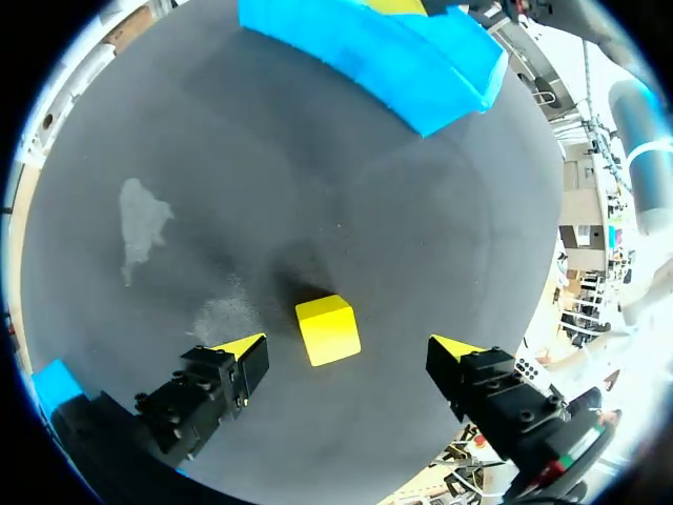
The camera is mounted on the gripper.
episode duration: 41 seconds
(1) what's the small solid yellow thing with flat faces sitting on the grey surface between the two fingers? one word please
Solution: cube
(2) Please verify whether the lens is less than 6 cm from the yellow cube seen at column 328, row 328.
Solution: no
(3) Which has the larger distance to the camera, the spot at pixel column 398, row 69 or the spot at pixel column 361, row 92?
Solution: the spot at pixel column 361, row 92
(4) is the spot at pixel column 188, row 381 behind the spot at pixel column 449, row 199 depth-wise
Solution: no
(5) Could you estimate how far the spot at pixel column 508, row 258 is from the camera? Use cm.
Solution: about 20.3 cm
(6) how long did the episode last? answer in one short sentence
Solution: the episode lasted 41 seconds.
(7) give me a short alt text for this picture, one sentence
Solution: A wrist camera view of two black gripper fingers with yellow tips open on either side of a yellow block on a dark grey round surface.
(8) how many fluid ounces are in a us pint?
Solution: 16 fluid ounces
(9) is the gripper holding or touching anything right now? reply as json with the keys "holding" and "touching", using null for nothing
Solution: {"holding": null, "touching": null}
